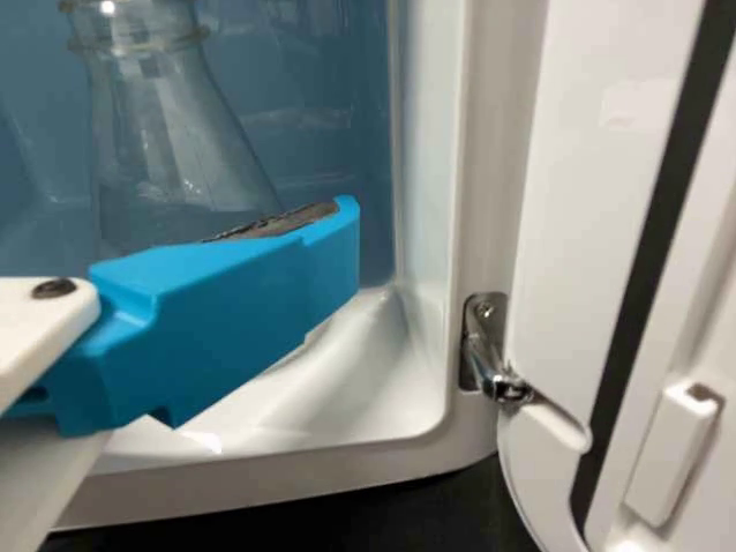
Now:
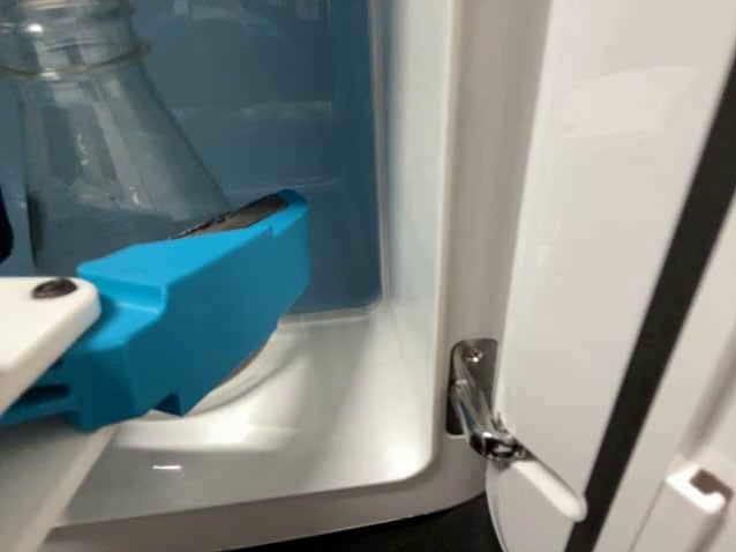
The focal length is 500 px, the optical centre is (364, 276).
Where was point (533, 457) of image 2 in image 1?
[542, 399]
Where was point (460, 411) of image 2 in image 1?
[473, 362]
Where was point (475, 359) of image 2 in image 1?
[486, 313]
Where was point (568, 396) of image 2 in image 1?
[572, 330]
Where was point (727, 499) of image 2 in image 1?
[720, 405]
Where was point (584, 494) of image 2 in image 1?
[589, 424]
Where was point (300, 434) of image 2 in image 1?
[321, 397]
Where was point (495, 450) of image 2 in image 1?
[506, 394]
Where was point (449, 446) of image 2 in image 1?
[462, 402]
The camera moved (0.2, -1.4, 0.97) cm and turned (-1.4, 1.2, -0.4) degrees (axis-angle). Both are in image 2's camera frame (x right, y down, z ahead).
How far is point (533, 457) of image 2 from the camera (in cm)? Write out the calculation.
Same point in image 1: (542, 399)
Lens distortion: small
Without the rotation = (542, 399) rotated by (1.4, -1.2, 0.4) degrees = (529, 386)
Parallax in y = 386 - 457 = -71 px
Pixels from centre = 386 - 276 = 110 px
Depth = (focal length * move down - pixels from centre * move ahead) / parallax = (500 * (-1.4) - 110 * 0.97) / (-71) = (-700 - 106.7) / (-71) = -806.7 / (-71) = 11.4 cm
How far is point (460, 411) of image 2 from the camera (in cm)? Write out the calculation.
Same point in image 1: (473, 362)
Lens distortion: small
Without the rotation = (473, 362) rotated by (1.4, -1.2, 0.4) degrees = (461, 350)
Parallax in y = 350 - 411 = -61 px
Pixels from centre = 350 - 276 = 74 px
Depth = (focal length * move down - pixels from centre * move ahead) / parallax = (500 * (-1.4) - 74 * 0.97) / (-61) = (-700 - 71.78) / (-61) = -771.78 / (-61) = 12.7 cm
